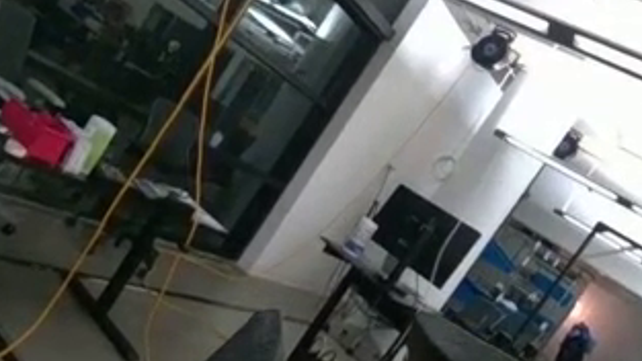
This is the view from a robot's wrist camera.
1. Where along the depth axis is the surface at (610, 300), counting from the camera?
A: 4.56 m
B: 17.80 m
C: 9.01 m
A
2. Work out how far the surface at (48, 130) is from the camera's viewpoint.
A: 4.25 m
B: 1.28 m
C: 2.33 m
C
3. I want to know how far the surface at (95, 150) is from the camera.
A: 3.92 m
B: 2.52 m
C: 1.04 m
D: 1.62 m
B
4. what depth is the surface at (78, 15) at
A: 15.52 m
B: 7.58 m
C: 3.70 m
C
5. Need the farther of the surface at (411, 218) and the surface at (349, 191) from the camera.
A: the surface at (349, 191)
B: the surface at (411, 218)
A
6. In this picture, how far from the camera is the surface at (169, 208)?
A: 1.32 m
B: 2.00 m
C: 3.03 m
C
